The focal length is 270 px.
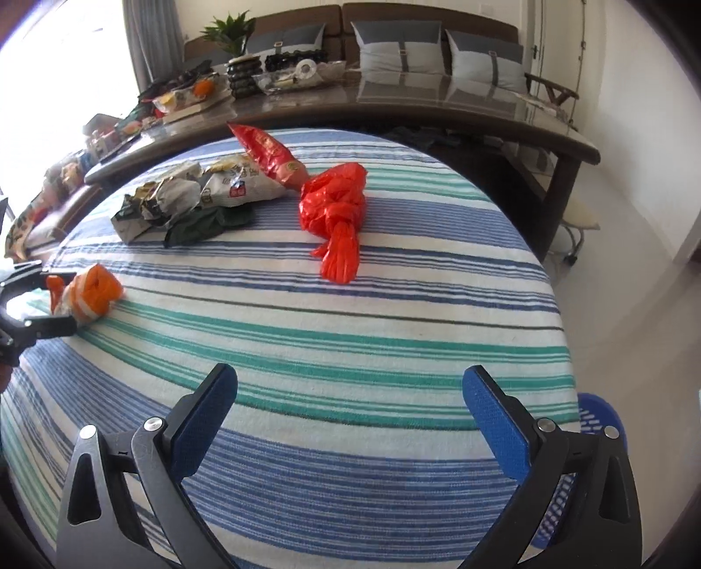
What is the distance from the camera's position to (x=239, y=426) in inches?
4.54

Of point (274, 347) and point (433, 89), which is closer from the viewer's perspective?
point (274, 347)

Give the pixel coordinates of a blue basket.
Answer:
[600,420]

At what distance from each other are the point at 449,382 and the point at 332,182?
0.156 metres

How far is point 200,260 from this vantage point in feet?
0.637

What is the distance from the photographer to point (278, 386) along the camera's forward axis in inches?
5.09

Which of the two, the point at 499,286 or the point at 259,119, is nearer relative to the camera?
the point at 499,286

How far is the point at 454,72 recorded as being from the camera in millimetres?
1220

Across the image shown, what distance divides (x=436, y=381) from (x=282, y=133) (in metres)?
0.420

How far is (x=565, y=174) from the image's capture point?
0.409m

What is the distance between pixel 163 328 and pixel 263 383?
8.9cm

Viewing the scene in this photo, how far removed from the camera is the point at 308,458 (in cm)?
10.5

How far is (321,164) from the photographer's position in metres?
0.285

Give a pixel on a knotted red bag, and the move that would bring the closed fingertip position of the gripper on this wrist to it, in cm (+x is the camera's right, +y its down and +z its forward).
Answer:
(335, 210), offset (-0.8, -8.7, 3.9)

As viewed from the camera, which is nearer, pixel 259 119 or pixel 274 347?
pixel 274 347

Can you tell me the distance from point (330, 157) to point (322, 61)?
1.639 ft

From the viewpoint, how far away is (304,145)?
0.331m

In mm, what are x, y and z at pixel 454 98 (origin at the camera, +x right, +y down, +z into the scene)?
(223, -396, 425)

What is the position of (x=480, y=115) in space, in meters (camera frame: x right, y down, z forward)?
(0.228, -0.298, 0.351)
